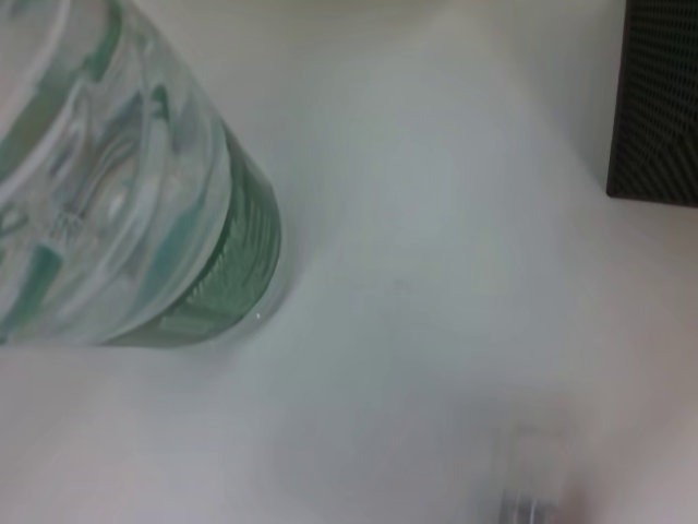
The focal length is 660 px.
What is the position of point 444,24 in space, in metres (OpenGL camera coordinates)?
(0.027, 0.074, -0.207)

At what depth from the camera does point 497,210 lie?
198 millimetres

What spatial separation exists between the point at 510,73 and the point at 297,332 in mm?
102

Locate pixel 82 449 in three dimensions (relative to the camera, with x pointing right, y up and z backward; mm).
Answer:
(-79, -54, -193)

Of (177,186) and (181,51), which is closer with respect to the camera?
(177,186)

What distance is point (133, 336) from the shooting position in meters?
0.12

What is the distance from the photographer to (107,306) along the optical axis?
0.337ft

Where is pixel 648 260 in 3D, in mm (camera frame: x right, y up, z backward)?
(85, 1, -193)

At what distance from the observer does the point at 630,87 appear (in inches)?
7.41

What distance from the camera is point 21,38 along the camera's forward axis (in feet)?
0.23

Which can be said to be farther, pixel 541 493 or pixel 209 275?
pixel 541 493

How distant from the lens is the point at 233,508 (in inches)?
7.42

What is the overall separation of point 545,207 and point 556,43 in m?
0.05

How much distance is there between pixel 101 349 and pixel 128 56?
0.13m

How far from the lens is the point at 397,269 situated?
19.6cm

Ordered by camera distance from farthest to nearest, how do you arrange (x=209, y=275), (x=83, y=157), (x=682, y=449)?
(x=682, y=449)
(x=209, y=275)
(x=83, y=157)

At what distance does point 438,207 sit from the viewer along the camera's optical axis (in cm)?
19.9

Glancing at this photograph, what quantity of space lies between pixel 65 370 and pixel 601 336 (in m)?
0.16

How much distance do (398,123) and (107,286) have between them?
125mm

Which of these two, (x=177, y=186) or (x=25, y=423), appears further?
(x=25, y=423)

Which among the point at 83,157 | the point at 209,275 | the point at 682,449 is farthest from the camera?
the point at 682,449

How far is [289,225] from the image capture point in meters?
0.20

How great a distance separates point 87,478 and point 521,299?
13.6 centimetres
